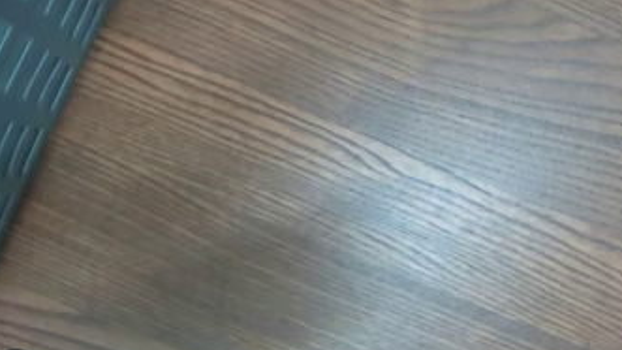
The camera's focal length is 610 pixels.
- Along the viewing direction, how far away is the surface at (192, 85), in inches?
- ~14.7 inches
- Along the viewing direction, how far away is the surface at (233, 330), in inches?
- ~14.5 inches
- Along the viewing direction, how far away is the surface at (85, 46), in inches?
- ~13.8 inches
